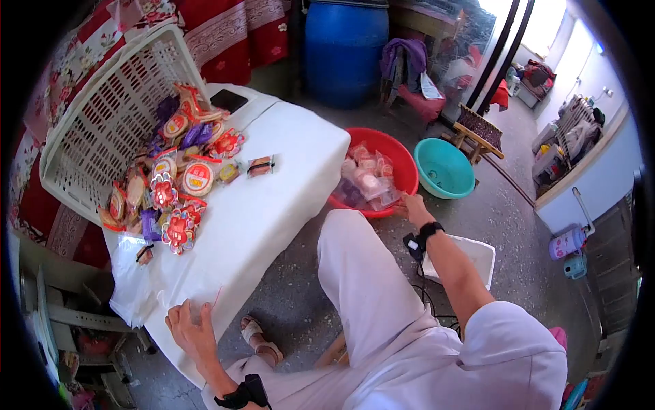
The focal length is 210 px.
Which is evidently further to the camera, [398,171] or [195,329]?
[398,171]

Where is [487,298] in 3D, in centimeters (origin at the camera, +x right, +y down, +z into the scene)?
(24.5, 12.3, 23.4)

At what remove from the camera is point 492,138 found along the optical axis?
0.813 m

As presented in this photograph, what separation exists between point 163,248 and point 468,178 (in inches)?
52.71

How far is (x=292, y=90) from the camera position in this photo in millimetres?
1241

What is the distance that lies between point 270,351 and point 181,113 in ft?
2.760

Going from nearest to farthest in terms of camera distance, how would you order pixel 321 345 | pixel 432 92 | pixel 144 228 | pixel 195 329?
pixel 195 329 < pixel 144 228 < pixel 321 345 < pixel 432 92

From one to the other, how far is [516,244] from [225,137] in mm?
1493

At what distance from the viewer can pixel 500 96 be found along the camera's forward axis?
943 mm

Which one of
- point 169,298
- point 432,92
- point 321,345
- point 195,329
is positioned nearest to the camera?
point 195,329

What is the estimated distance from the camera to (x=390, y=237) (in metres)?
0.911

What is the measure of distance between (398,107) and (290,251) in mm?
999

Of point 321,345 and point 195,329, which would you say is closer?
point 195,329

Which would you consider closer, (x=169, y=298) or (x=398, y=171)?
(x=169, y=298)

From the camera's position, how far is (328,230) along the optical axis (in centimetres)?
46.6

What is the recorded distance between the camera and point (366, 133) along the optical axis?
97.8 cm

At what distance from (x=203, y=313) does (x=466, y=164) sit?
129.3 cm

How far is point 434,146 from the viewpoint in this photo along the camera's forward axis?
1.011 metres

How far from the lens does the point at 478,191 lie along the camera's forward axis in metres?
1.028

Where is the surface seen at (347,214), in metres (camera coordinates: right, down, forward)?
(0.045, -0.005, 0.459)

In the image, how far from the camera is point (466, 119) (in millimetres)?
851

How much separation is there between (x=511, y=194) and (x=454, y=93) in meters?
0.777

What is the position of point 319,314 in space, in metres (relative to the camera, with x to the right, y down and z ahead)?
(-0.030, 0.384, 0.768)
